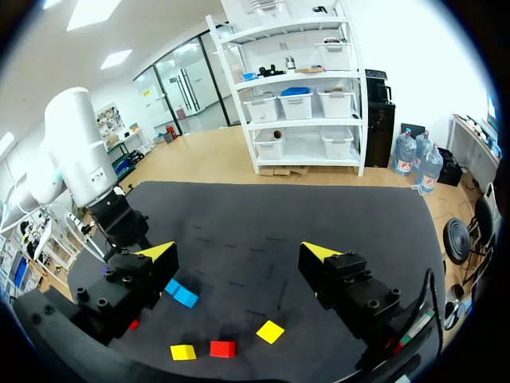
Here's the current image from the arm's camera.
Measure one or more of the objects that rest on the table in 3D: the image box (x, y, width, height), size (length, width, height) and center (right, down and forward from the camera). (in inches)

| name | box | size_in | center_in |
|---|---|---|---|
| blue block | [175, 286, 23, 22] | [1.3, 1.2, 1.2] | [-5.0, 8.3, 10.2] |

